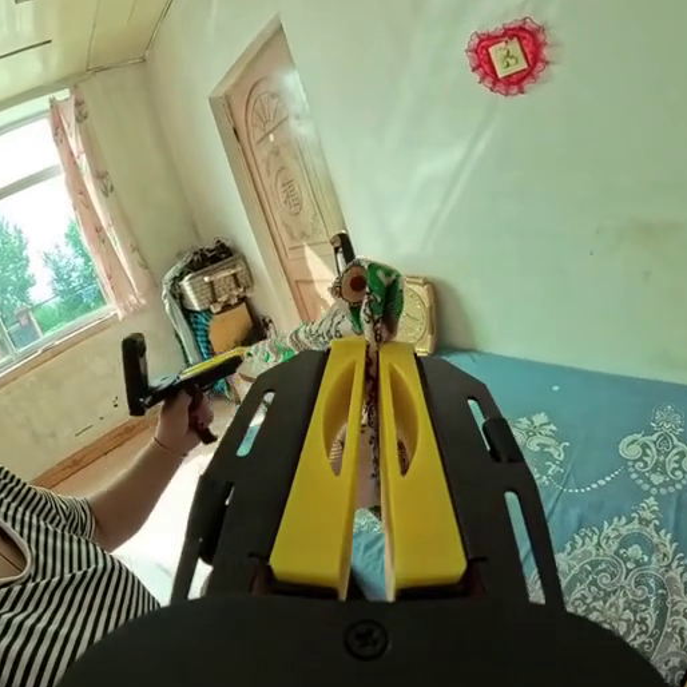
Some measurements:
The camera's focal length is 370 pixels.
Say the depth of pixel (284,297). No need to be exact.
Approximately 302cm
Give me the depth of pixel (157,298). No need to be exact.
Approximately 347cm
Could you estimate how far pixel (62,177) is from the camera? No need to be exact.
Approximately 289cm
